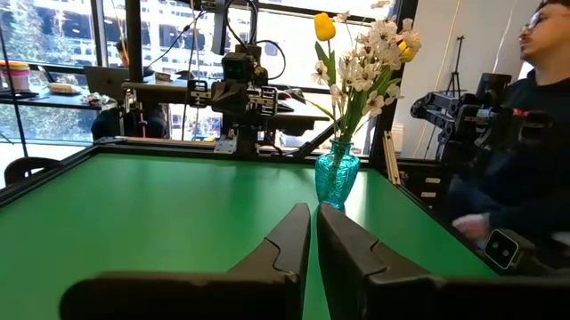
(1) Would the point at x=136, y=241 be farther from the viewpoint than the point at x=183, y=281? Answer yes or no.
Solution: Yes
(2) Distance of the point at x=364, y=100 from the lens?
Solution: Approx. 0.480 m
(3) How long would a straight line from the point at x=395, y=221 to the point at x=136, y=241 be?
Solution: Approx. 0.441 m
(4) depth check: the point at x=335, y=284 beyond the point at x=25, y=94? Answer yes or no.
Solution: No
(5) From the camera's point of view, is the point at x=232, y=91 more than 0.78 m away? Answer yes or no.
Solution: No
